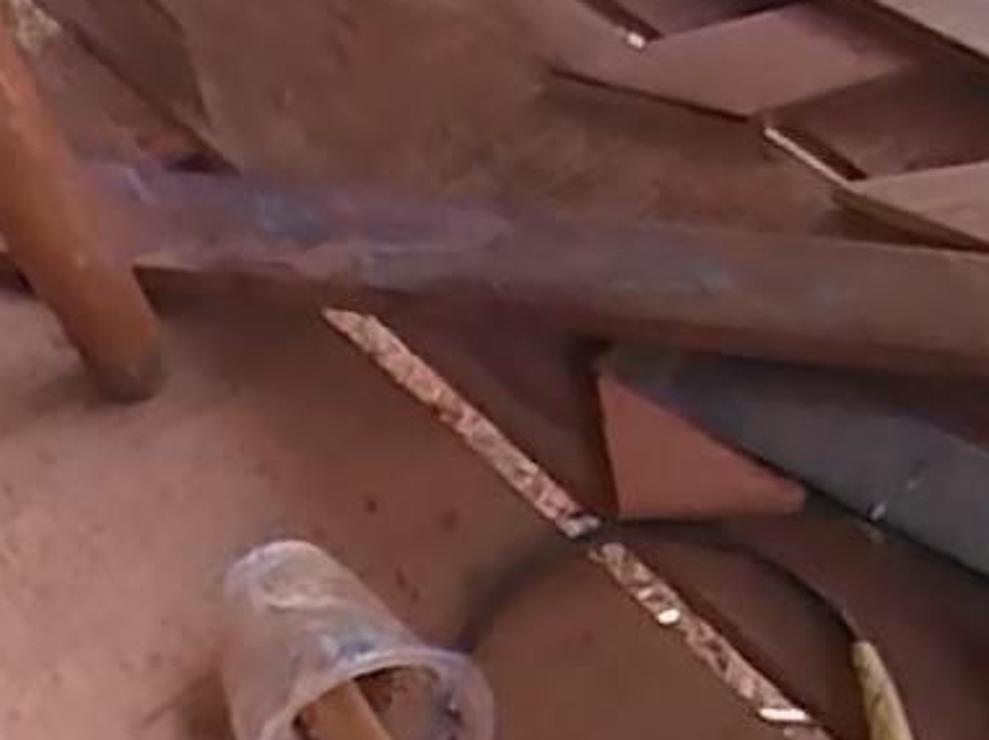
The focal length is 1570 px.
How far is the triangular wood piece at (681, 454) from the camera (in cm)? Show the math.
Edges: (597, 385), (802, 508)
True span ≈ 8.1 cm
Apparent span = √((802 - 597)² + (508 - 385)²) = 239 px
Depth = focal length · true span / apparent span = 1570 · 8.1 / 239 = 53.2 cm
